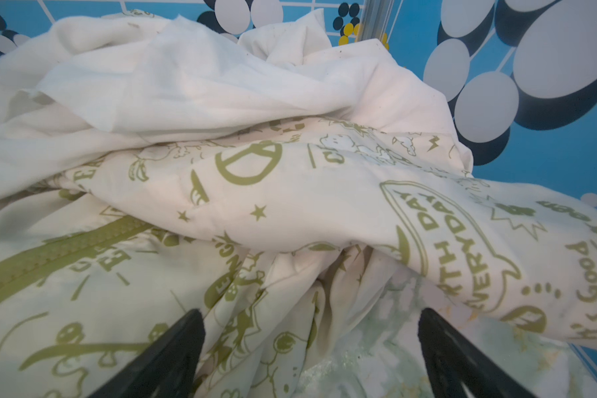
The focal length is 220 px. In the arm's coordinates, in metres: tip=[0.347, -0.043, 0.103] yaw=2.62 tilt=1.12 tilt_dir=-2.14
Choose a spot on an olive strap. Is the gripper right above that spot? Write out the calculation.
Olive strap: at (60, 251)
Going straight down, the gripper lands at: (295, 339)
Offset right in the image ≈ -0.111 m
Offset up in the image ≈ 0.024 m
Image right, in the arm's axes = (cos(yaw), sin(yaw)) = (cos(2.62), sin(2.62)) = (-0.867, 0.498)
Image up, in the arm's axes = (-sin(yaw), cos(yaw)) = (-0.498, -0.867)
Move = offset right * image right + offset up * image up = -0.111 * (-0.867, 0.498) + 0.024 * (-0.498, -0.867) = (0.084, -0.076) m
New position = tip + move = (0.347, -0.043) + (0.084, -0.076) = (0.431, -0.119) m
Length of the move = sqrt(0.084^2 + (-0.076)^2) = 0.113 m
Lined up (within 0.02 m)? 0.113 >= 0.02, so no
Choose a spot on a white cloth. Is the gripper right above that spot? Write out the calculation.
White cloth: at (180, 79)
Going straight down, the gripper lands at: (295, 339)
Offset right in the image ≈ -0.074 m
Offset up in the image ≈ 0.105 m
Image right, in the arm's axes = (cos(yaw), sin(yaw)) = (cos(2.62), sin(2.62)) = (-0.867, 0.498)
Image up, in the arm's axes = (-sin(yaw), cos(yaw)) = (-0.498, -0.867)
Move = offset right * image right + offset up * image up = -0.074 * (-0.867, 0.498) + 0.105 * (-0.498, -0.867) = (0.012, -0.128) m
New position = tip + move = (0.347, -0.043) + (0.012, -0.128) = (0.359, -0.171) m
Length of the move = sqrt(0.012^2 + (-0.128)^2) = 0.129 m
Lined up (within 0.02 m)? 0.129 >= 0.02, so no
